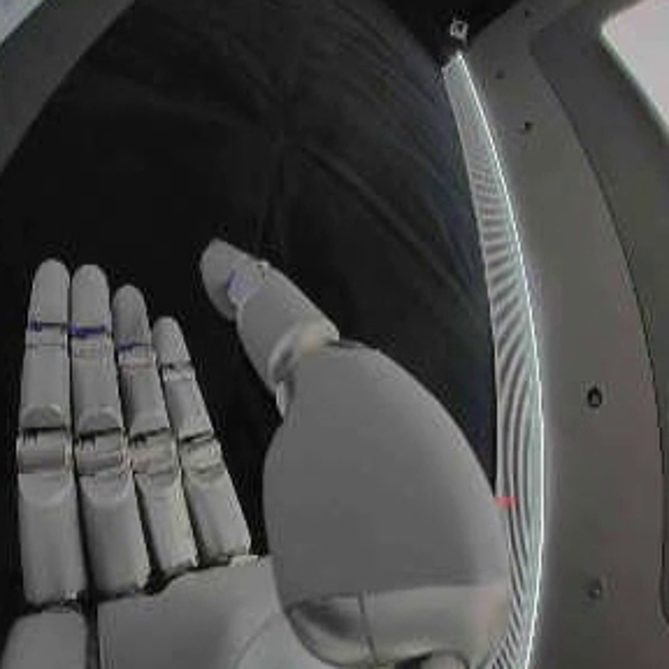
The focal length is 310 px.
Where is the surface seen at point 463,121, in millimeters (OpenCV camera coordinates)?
(1161, -1450, 2443)

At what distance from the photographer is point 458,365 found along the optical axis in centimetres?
140.4

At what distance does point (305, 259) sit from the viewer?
88.9 cm

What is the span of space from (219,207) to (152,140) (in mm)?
223

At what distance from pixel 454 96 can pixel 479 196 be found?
42.34 inches

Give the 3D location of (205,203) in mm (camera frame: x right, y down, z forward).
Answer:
(-304, -268, 701)

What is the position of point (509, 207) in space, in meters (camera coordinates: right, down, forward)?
(1.204, -0.688, 1.955)

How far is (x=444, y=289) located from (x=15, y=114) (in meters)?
1.53

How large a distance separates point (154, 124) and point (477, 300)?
5.527 ft

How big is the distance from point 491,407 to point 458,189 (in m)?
1.14

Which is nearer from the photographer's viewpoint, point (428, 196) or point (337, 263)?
point (337, 263)

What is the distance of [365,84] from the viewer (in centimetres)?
147.3

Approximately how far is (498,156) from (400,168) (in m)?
1.22

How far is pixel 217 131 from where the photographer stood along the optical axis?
77.4cm

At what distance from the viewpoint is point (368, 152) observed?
1.28m

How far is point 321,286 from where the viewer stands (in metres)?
0.91

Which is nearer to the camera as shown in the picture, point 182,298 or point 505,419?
point 182,298

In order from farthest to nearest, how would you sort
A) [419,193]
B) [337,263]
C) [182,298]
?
[419,193] > [337,263] > [182,298]

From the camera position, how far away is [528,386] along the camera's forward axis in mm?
1586

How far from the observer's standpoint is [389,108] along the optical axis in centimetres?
157.8

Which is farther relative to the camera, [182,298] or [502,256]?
[502,256]

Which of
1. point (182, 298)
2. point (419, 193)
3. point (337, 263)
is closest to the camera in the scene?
point (182, 298)

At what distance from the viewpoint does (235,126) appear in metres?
0.82
